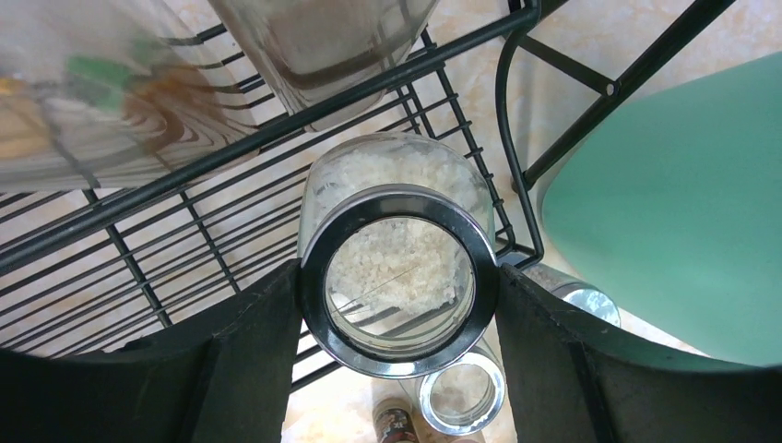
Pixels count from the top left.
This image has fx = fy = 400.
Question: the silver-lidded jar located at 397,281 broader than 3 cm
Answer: Yes

